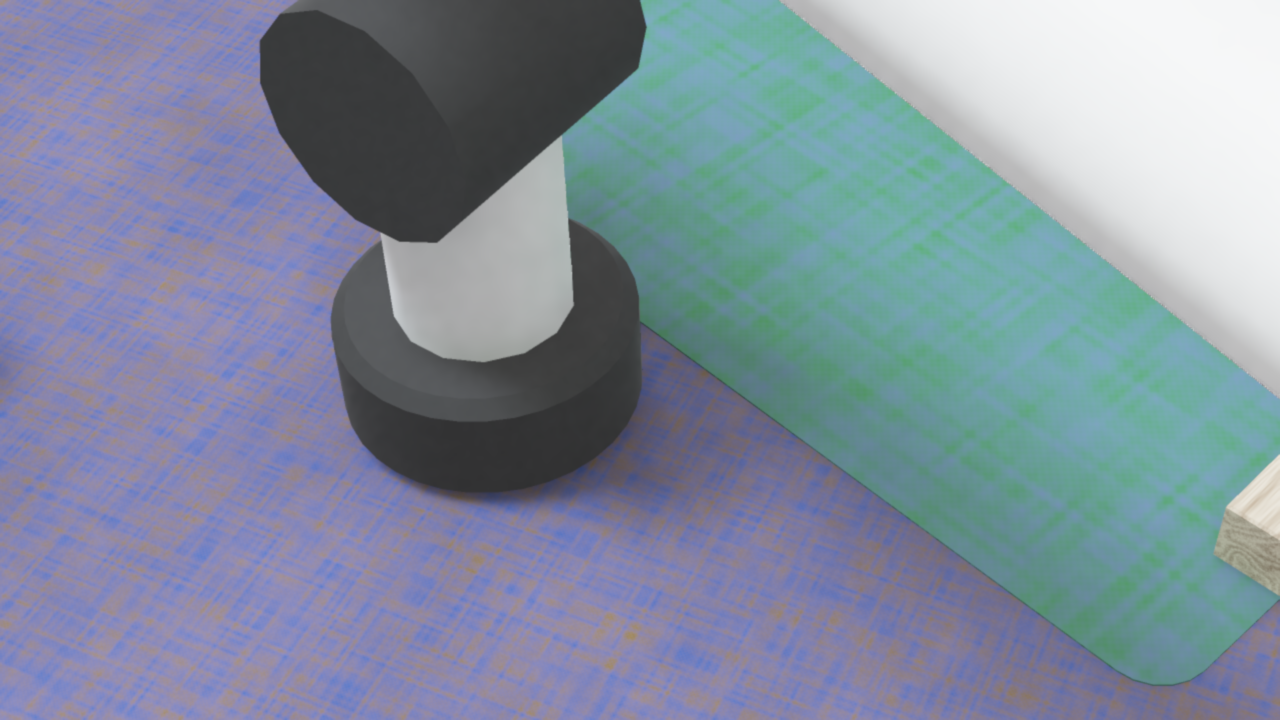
Tell me which of point (x=496, y=439) and point (x=857, y=18) is more distant from the lens.
Point (x=496, y=439).
How far back from the lens is point (x=561, y=194)? Round it.
50cm.
Along the viewing direction, how far away is point (x=101, y=92)? Round it.
65cm.
What is the distance between the camera and point (x=131, y=410)? Round it.
55cm.
Camera-to-point (x=710, y=354) range? Round it.
56cm.
What depth does the camera see point (x=1007, y=509) at? Round it.
52cm.
Can you estimate how far point (x=496, y=439) is from point (x=561, y=194)? Round it.
6cm.
